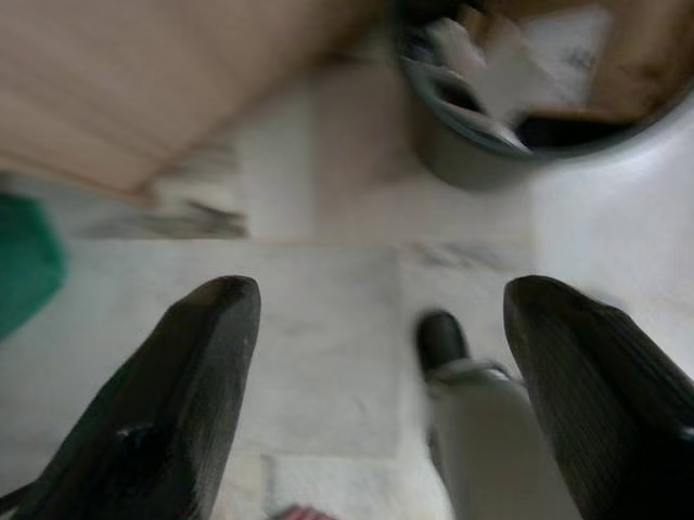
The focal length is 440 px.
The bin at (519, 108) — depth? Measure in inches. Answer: 14 inches
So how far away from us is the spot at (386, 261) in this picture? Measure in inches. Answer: 25 inches
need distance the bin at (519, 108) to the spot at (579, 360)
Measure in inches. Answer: 13 inches
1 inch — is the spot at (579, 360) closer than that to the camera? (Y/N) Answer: N
